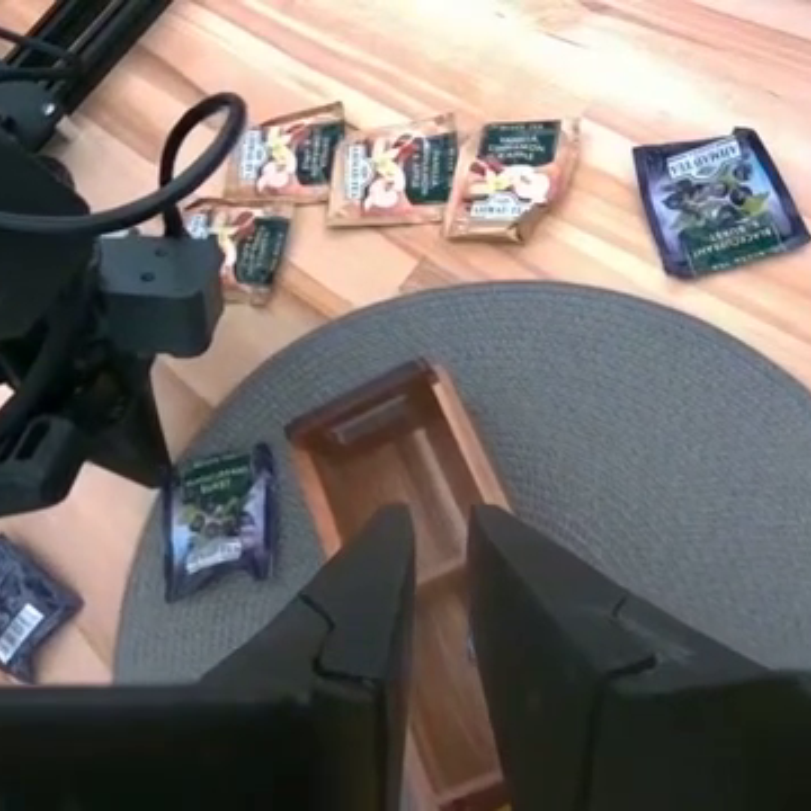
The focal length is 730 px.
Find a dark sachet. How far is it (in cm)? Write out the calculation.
Pixel: (724, 215)
Endpoints: (703, 140), (739, 263)
Apparent span = √((739 - 703)² + (263 - 140)²) = 128 px
True span ≈ 6.4 cm
Depth = focal length · true span / apparent span = 730 · 6.4 / 128 = 36.5 cm
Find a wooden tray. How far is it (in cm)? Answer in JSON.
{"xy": [388, 449], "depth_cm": 35.5}
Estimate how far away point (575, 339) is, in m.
0.359
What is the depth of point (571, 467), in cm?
34.0
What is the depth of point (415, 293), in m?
0.395
